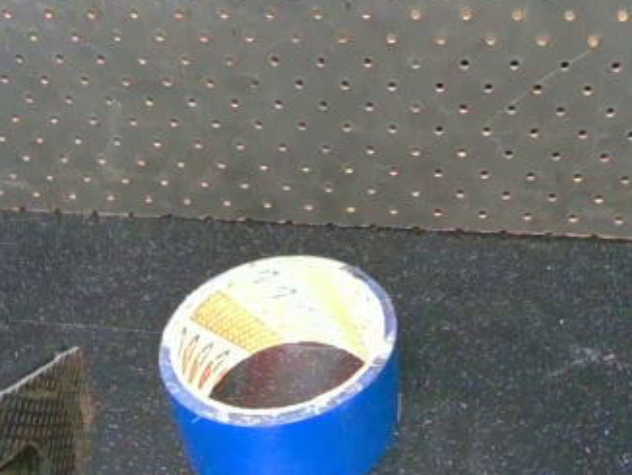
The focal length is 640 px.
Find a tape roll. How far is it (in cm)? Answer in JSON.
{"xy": [280, 357], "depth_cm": 29.9}
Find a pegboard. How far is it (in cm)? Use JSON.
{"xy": [603, 20], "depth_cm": 31.4}
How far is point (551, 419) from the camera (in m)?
0.27
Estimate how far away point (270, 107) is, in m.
0.36
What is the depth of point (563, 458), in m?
0.25
